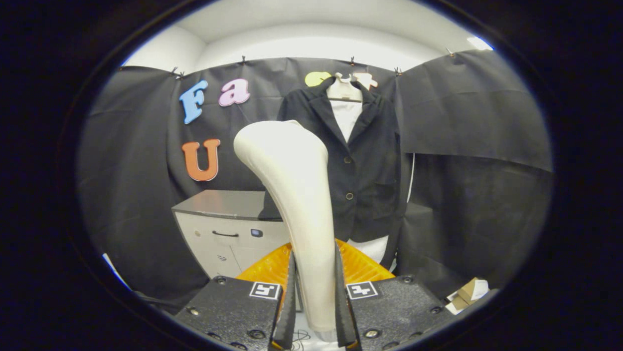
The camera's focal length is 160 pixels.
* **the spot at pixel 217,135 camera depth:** 0.86 meters
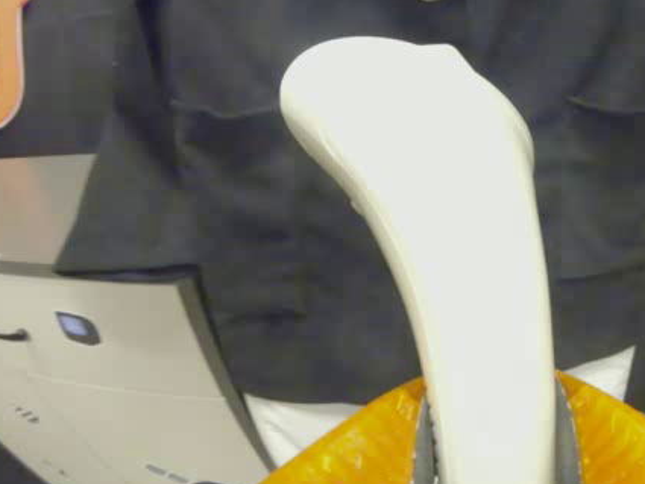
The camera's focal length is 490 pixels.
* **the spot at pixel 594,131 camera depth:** 0.29 meters
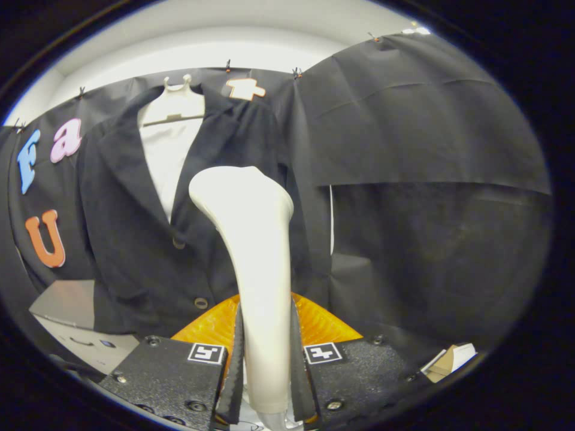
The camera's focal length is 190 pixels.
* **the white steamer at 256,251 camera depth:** 0.12 meters
